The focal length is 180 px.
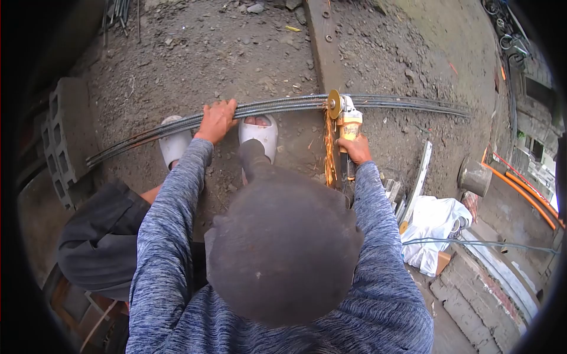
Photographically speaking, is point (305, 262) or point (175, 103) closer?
point (305, 262)

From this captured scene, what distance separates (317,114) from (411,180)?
692mm

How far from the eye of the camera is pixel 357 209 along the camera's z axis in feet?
1.57

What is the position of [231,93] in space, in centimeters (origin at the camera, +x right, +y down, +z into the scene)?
(-19.3, -26.6, 50.5)

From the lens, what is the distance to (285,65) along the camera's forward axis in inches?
20.09

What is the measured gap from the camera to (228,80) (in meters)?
0.49

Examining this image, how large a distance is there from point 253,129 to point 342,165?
0.946 ft

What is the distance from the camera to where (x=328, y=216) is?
0.11 meters

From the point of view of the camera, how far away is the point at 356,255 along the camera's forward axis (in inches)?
4.45

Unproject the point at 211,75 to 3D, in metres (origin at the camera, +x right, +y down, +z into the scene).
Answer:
(-0.255, -0.319, 0.460)

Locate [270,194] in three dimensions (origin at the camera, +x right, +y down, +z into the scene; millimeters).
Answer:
(-15, 11, 117)

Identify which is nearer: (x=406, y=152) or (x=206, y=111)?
(x=206, y=111)

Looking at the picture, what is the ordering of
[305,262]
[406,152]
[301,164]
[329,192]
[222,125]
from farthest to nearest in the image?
[406,152], [301,164], [222,125], [329,192], [305,262]

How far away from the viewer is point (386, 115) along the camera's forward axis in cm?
68.0

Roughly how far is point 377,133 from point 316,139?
301 mm

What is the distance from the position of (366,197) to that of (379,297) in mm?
274

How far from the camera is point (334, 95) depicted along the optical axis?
46.1cm

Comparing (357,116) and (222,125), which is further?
(357,116)

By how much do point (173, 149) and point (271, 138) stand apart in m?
0.31

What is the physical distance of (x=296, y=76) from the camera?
53.3 cm

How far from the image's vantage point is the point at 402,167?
819 mm

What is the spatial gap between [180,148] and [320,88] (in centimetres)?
48.3

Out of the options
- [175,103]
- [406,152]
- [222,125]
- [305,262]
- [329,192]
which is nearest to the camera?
[305,262]
